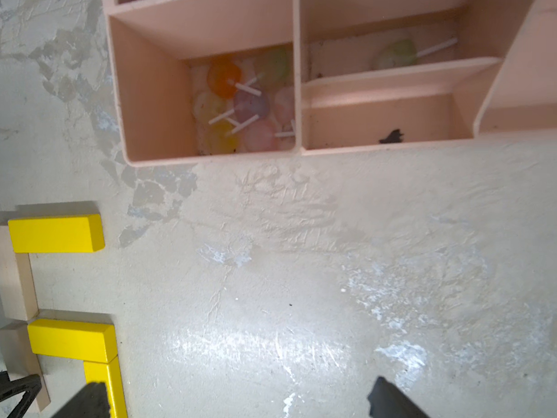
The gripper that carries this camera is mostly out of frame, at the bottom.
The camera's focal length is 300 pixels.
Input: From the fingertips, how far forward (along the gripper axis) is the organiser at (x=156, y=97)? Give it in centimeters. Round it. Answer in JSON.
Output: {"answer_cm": 12}
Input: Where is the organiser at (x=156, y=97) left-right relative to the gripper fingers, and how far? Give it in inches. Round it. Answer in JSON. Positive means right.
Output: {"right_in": -2}
